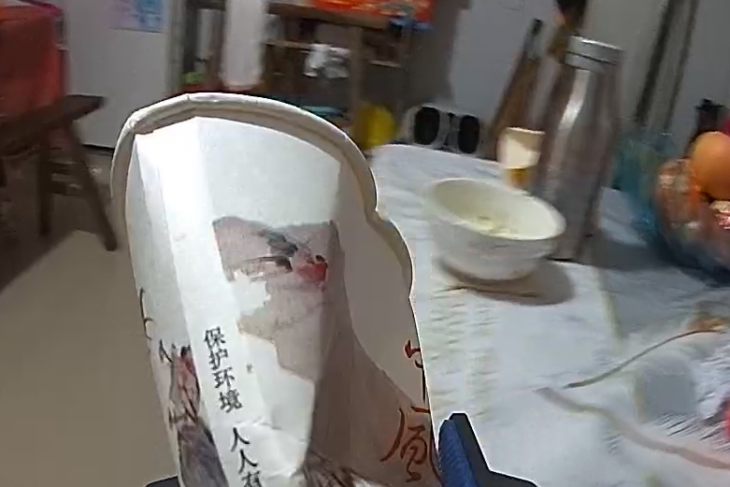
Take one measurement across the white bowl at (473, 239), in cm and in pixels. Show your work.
True span ≈ 10.0 cm
Opposite edges: (426, 207), (546, 254)
Apparent span = sqrt((546 - 426)^2 + (254 - 207)^2) = 129 px
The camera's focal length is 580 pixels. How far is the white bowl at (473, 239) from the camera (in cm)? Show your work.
Distance from the camera = focal length * true span / apparent span = 580 * 10.0 / 129 = 45.0 cm
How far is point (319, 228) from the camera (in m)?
0.092
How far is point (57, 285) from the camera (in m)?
1.537
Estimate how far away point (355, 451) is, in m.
0.088
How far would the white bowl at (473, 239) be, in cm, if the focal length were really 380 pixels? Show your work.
Distance from the camera = focal length * true span / apparent span = 380 * 10.0 / 129 = 29.5 cm
